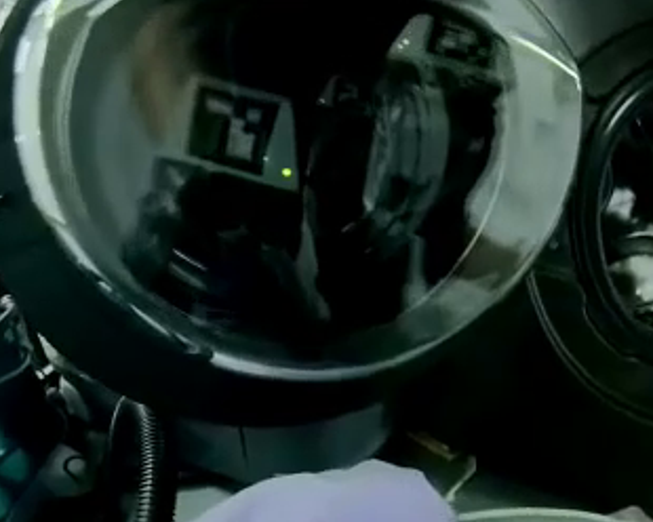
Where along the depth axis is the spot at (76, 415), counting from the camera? 52.0 cm.
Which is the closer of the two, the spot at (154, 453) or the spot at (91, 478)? The spot at (154, 453).
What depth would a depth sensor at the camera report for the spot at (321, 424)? 36.4 cm.
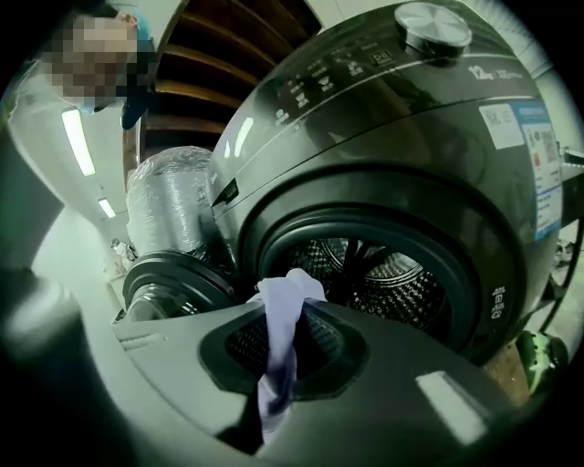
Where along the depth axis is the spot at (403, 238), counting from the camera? 9.8 cm.
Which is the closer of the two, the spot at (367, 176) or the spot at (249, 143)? The spot at (367, 176).
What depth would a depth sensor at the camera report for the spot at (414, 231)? 9.1 cm.
